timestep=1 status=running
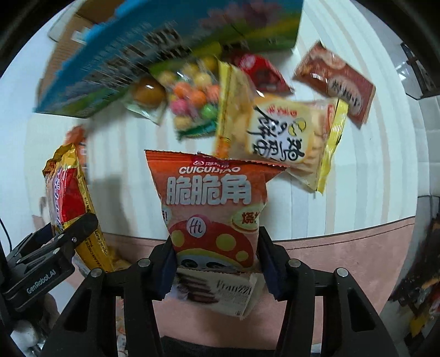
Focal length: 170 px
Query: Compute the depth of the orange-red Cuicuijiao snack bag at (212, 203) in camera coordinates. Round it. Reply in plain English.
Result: About 8 cm from the camera.
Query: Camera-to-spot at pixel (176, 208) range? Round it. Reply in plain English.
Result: I'd estimate 9 cm.
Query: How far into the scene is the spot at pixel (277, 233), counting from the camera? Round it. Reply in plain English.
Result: The depth is 17 cm.
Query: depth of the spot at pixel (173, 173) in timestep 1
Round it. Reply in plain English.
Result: The camera is 9 cm from the spot at pixel (173, 173) in timestep 1.
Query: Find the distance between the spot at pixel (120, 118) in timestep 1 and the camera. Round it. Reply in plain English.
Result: Its depth is about 20 cm.
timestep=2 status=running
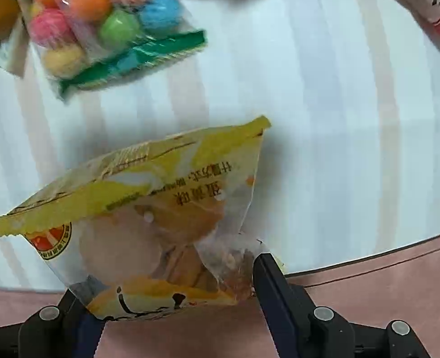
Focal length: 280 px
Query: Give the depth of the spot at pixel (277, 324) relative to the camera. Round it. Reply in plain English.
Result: Estimated at 8 cm.
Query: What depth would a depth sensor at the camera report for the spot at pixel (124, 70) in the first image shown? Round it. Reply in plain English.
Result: The spot at pixel (124, 70) in the first image shown sits about 13 cm away.
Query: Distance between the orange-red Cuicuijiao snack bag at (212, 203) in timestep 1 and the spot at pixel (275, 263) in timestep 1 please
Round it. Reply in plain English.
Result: It comes to 4 cm.
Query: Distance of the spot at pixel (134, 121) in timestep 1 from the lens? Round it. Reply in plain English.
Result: The spot at pixel (134, 121) in timestep 1 sits about 20 cm away.
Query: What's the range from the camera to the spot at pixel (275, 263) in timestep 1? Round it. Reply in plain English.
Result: It's about 7 cm away.
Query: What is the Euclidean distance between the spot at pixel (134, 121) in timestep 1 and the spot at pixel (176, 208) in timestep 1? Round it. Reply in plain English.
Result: That's roughly 18 cm.
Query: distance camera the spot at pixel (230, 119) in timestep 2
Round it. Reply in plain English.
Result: The camera is 13 cm from the spot at pixel (230, 119) in timestep 2.
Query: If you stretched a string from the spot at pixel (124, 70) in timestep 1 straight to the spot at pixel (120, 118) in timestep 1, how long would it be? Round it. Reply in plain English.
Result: My estimate is 9 cm.
